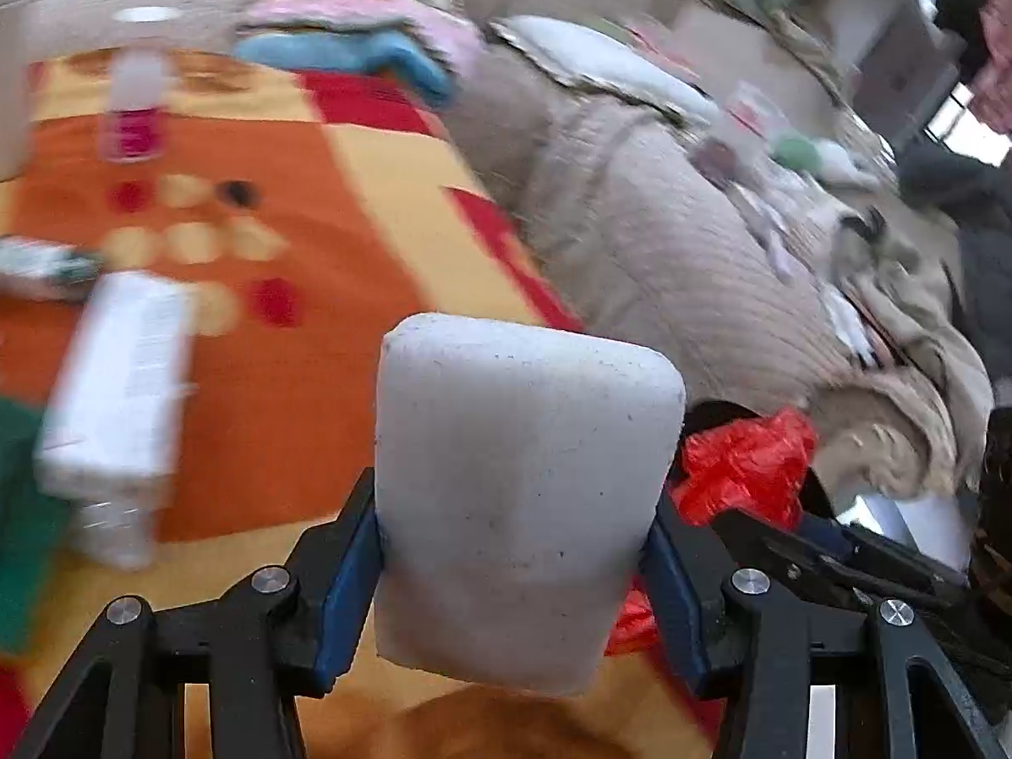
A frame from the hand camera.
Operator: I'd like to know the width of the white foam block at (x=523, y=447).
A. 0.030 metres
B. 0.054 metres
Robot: B.
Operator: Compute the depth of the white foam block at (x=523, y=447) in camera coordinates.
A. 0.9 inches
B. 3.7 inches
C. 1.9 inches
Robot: B.
